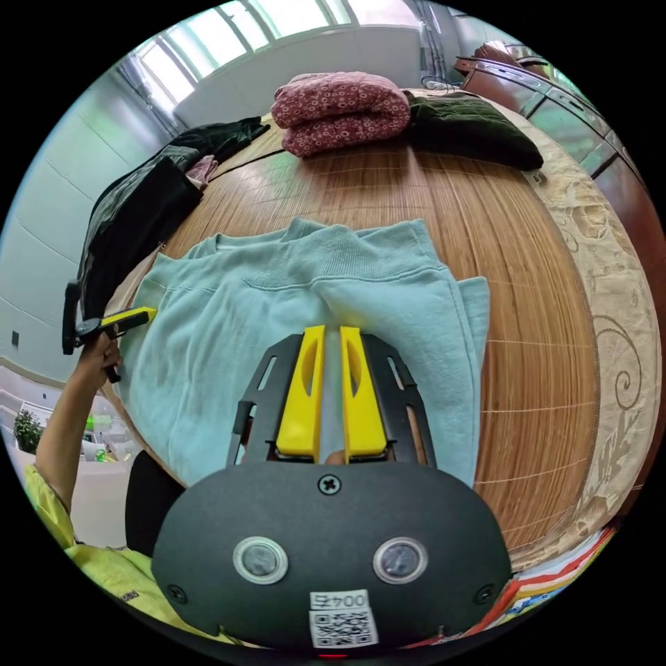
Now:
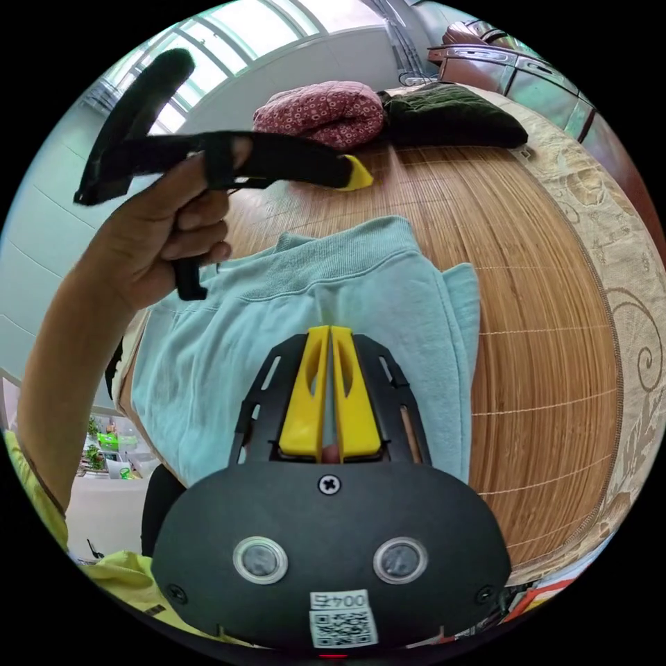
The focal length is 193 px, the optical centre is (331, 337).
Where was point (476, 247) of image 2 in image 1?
[485, 260]
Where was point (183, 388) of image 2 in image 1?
[174, 373]
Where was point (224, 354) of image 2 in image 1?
[227, 339]
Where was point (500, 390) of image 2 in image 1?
[496, 392]
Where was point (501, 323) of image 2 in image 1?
[501, 333]
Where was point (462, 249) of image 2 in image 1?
[472, 260]
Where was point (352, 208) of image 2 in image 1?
[368, 202]
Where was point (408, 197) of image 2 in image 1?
[425, 201]
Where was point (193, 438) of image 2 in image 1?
[187, 428]
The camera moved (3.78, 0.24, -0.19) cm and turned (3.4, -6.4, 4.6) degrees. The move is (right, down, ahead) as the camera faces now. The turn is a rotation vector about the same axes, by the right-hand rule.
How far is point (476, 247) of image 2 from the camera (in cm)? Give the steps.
Same point in image 1: (485, 260)
Lens distortion: too large to triangulate
Depth by eye ≈ 16.8 cm
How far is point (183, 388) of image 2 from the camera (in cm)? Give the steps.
Same point in image 1: (174, 373)
Lens distortion: too large to triangulate
Depth by eye ≈ 24.7 cm
